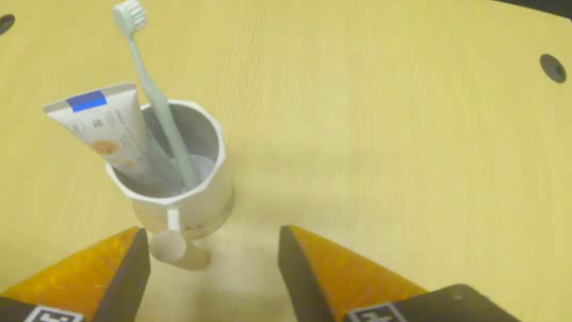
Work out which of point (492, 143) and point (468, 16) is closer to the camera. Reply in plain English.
I'd say point (492, 143).
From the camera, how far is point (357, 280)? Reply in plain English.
Approximately 0.118 m.
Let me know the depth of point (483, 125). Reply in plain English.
About 0.342 m from the camera.
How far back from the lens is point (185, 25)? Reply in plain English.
Looks like 0.372 m.
